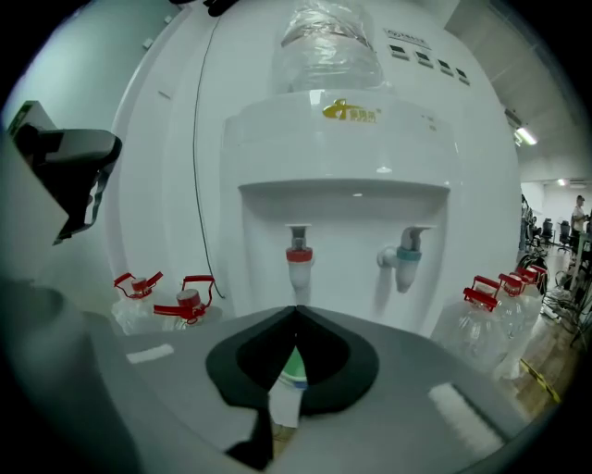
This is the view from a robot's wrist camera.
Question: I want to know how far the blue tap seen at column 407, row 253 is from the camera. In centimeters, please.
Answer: 10.7

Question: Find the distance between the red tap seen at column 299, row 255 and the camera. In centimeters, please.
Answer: 11.8

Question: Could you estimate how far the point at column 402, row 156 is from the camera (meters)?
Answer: 0.109

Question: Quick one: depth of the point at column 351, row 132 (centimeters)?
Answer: 11.4

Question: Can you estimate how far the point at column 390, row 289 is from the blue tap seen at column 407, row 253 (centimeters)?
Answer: 8.3

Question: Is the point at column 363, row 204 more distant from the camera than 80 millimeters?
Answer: Yes

